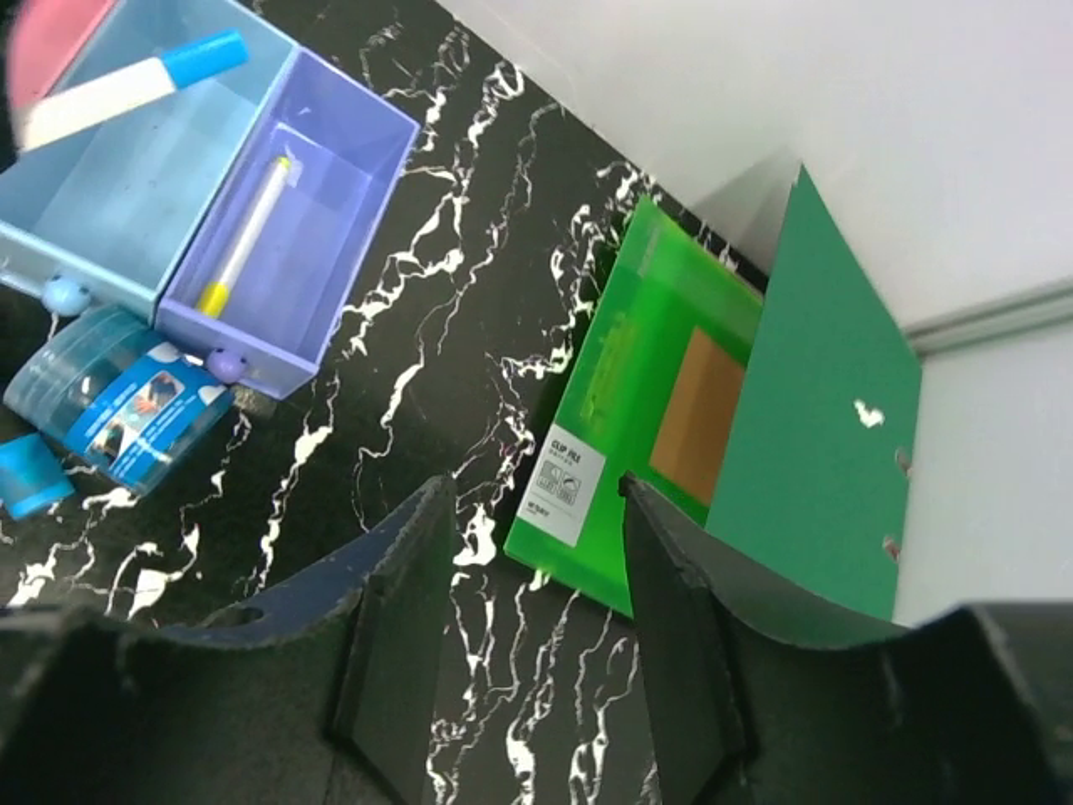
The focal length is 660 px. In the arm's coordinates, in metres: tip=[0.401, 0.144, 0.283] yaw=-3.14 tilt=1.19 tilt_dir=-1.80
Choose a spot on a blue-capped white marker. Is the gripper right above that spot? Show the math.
Blue-capped white marker: at (103, 99)
Going straight down, the gripper lands at: (299, 549)
Gap right in the image ≈ -0.109 m
Gap up in the image ≈ 0.146 m
Image right, in the arm's axes = (cos(yaw), sin(yaw)) = (cos(-3.14), sin(-3.14)) = (-1.000, -0.002)
Image up, in the arm's axes = (-sin(yaw), cos(yaw)) = (0.002, -1.000)
Move = gap right · image right + gap up · image up = -0.109 · (-1.000, -0.002) + 0.146 · (0.002, -1.000) = (0.109, -0.146) m
Target = tip + move = (0.401, 0.144) + (0.109, -0.146) = (0.510, -0.002) m
Length of the move = √(0.109² + (-0.146)²) = 0.182 m
Lined up (within 0.02 m)? 0.182 ≥ 0.02, so no
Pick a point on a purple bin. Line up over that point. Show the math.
Purple bin: at (347, 138)
Going straight down, the gripper lands at: (299, 549)
Gap right in the image ≈ -0.001 m
Gap up in the image ≈ 0.248 m
Image right, in the arm's axes = (cos(yaw), sin(yaw)) = (cos(-3.14), sin(-3.14)) = (-1.000, -0.002)
Image up, in the arm's axes = (-sin(yaw), cos(yaw)) = (0.002, -1.000)
Move = gap right · image right + gap up · image up = -0.001 · (-1.000, -0.002) + 0.248 · (0.002, -1.000) = (0.001, -0.248) m
Target = tip + move = (0.401, 0.144) + (0.001, -0.248) = (0.402, -0.104) m
Length of the move = √(0.001² + (-0.248)²) = 0.248 m
Lined up before moving (within 0.02 m)? 0.248 ≥ 0.02, so no
